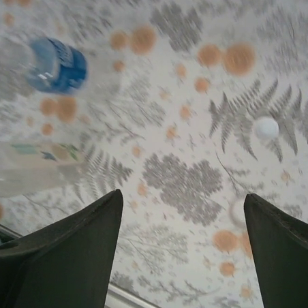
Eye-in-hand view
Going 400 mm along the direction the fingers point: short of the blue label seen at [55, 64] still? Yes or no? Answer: No.
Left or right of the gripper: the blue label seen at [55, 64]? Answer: Left.
